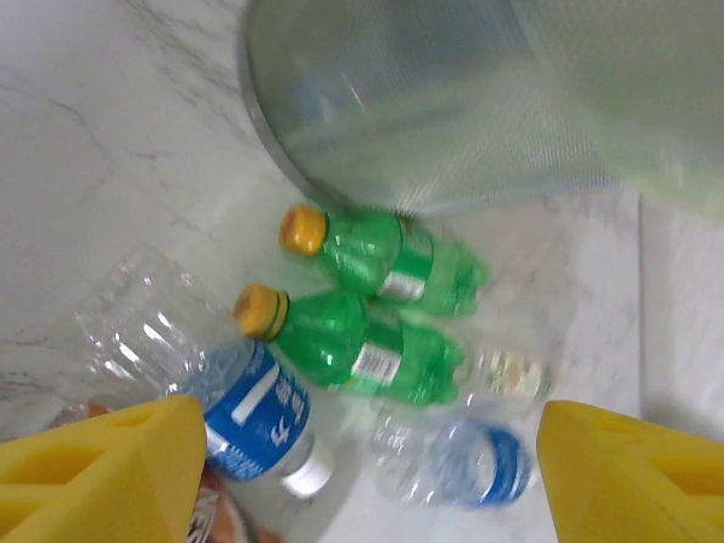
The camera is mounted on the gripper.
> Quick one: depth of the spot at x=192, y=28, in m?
around 0.29 metres
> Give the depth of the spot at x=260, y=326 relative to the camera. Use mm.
around 254 millimetres
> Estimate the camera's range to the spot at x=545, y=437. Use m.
around 0.09 metres
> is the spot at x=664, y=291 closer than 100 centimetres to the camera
yep
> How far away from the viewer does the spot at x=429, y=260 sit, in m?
around 0.31 metres
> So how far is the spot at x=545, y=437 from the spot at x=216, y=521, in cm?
around 18 centimetres
